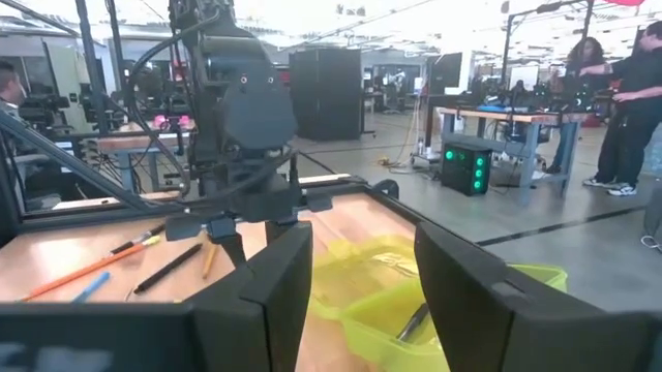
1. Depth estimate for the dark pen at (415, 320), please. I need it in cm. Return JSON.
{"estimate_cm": 36}
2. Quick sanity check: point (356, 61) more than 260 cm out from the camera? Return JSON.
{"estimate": true}
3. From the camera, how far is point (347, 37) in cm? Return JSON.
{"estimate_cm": 490}
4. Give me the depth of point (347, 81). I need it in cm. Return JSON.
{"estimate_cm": 498}
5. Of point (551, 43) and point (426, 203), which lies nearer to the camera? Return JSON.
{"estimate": "point (426, 203)"}
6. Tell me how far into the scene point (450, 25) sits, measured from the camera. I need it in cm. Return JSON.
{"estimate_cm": 444}
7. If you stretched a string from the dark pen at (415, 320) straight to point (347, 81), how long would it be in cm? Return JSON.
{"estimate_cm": 494}
